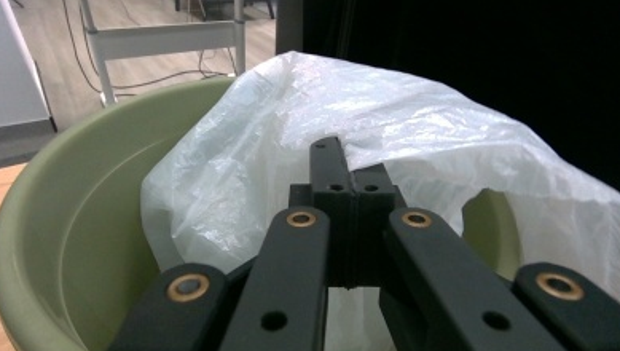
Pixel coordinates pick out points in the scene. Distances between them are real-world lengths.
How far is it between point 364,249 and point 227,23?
6.912ft

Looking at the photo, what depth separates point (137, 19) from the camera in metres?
3.074

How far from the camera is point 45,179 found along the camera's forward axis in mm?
147

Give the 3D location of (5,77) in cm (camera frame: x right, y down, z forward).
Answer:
(-121.8, -39.3, 140.7)

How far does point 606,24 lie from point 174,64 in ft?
7.498

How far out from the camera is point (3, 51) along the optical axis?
136.6 centimetres

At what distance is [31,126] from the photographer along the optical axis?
1.528 m

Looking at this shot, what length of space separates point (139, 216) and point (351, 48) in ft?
5.088

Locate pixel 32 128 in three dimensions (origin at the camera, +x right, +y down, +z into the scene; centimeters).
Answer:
(-121.2, -20.6, 153.2)

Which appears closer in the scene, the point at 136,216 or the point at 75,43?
the point at 136,216

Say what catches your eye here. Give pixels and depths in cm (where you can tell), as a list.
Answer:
- bin (59, 249): 14.9 cm
- bag (426, 136)

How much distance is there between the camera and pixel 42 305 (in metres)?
0.112

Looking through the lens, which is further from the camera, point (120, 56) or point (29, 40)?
point (29, 40)

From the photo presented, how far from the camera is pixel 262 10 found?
3838 mm

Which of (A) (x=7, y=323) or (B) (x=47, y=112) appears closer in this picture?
(A) (x=7, y=323)

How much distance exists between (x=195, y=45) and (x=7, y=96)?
86.1 cm

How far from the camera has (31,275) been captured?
4.61 inches

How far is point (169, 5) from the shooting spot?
140.54 inches
